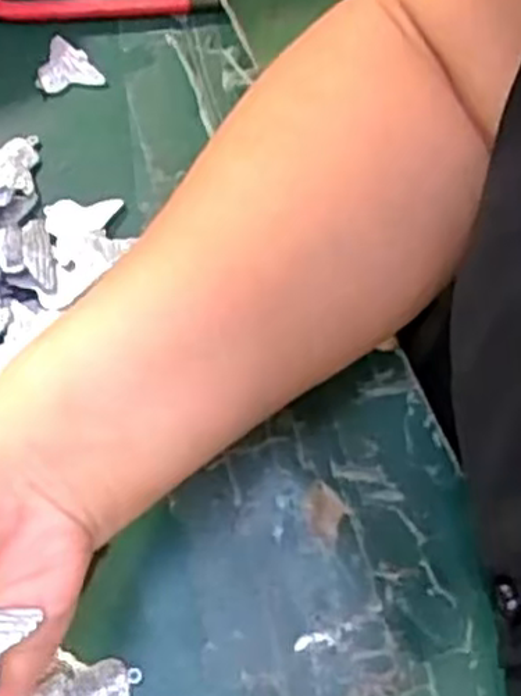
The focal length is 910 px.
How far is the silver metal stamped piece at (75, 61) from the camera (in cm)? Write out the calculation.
Endpoints: (36, 79), (106, 79)
Actual span ~ 3.1 cm
Span in the image = 106 - 36 = 70 px
Distance from the camera = focal length * actual span / span in the image = 910 * 3.1 / 70 = 40.3 cm
